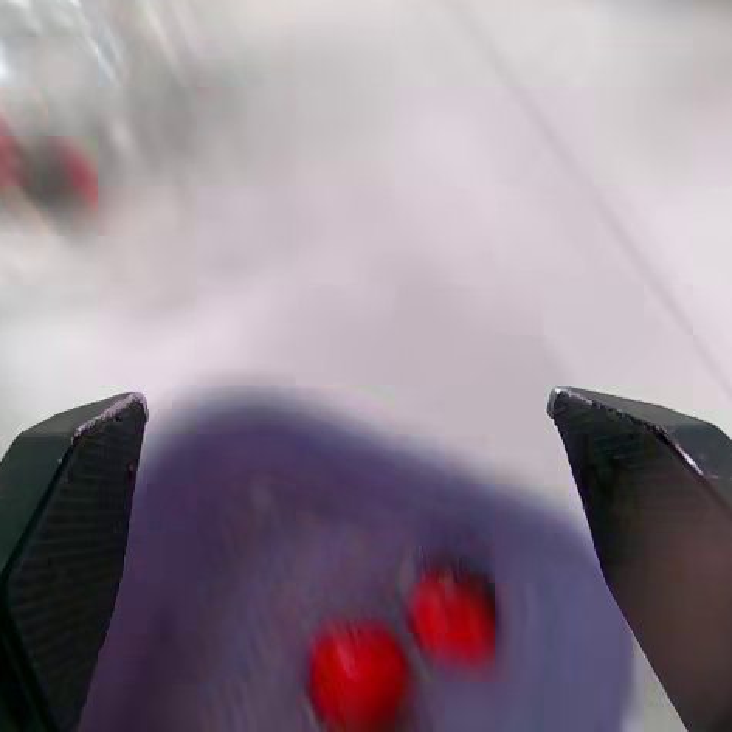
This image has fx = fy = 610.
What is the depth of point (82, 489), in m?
0.072
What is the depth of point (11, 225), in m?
0.262
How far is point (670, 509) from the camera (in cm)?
7.0
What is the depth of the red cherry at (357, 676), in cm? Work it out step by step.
True size ≈ 3.3 cm
Edge pixels: (310, 676), (408, 676)
Size in the image = 408 - 310 = 98 px
Distance = focal length * true size / size in the image = 610 * 3.3 / 98 = 20.5 cm
